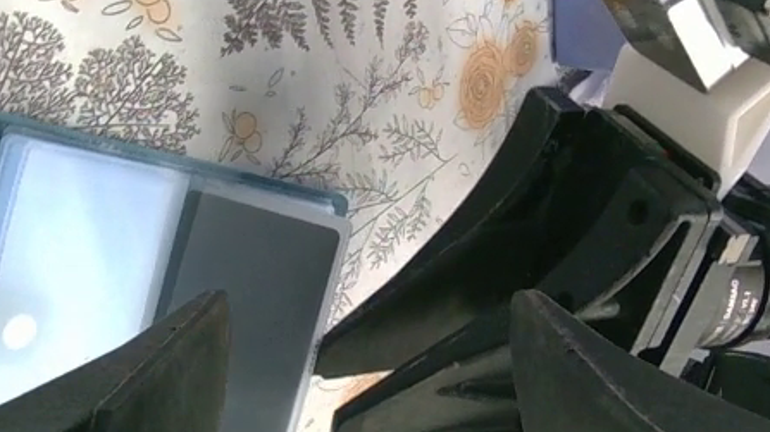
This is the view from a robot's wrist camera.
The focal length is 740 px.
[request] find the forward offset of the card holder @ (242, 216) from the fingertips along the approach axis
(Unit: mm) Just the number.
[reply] 75
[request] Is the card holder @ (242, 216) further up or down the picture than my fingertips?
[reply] up
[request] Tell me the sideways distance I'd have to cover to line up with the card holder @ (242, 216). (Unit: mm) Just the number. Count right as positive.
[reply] -46
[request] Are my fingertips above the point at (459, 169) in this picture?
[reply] no
